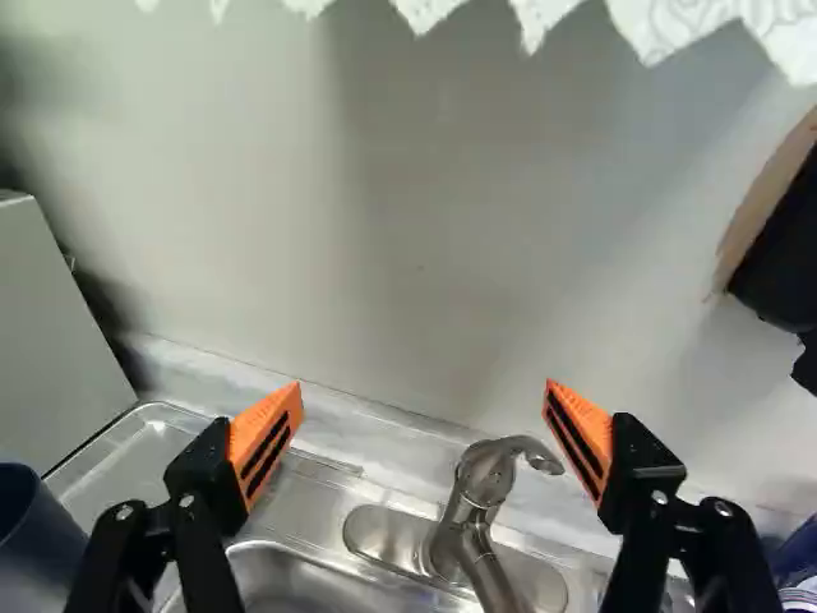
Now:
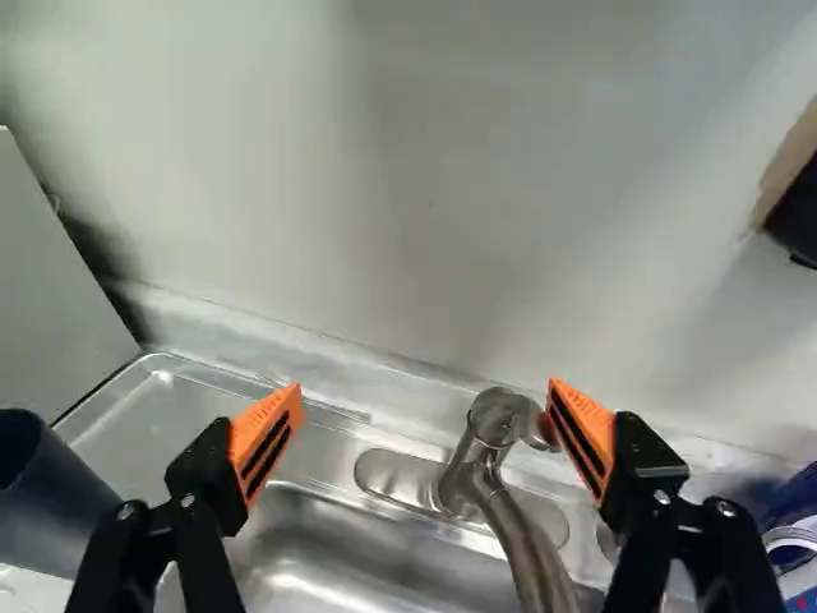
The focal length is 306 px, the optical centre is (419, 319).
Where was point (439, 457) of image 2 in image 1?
[432, 514]
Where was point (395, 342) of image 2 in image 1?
[387, 394]
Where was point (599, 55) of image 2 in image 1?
[559, 148]
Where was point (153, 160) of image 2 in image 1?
[168, 225]
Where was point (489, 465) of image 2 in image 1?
[478, 526]
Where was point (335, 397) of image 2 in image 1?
[327, 450]
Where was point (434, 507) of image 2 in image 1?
[425, 572]
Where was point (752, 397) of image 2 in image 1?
[743, 451]
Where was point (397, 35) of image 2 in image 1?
[386, 131]
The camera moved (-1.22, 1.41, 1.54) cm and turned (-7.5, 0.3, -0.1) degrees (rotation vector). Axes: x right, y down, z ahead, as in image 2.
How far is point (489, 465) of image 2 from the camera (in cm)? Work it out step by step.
In image 1: (478, 526)
Lens distortion: small
With the camera's turn undone = (478, 526) rotated by (7.5, -0.3, 0.1) degrees = (472, 472)
Parallax in x = 472 - 489 = -17 px
Pixels from centre = 472 - 419 = 53 px
Depth = (focal length × move right - pixels from centre × move ahead) / parallax = (306 × (-1.22) - 53 × 1.54) / (-17) = (-373.32 - 81.62) / (-17) = -454.94 / (-17) = 26.8 cm
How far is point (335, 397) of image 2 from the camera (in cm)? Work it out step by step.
In image 1: (327, 450)
Lens distortion: small
With the camera's turn undone = (327, 450) rotated by (7.5, -0.3, 0.1) degrees = (329, 405)
Parallax in y = 405 - 397 = 8 px, too small to triangulate
Estimated depth ≈ 45.2 cm
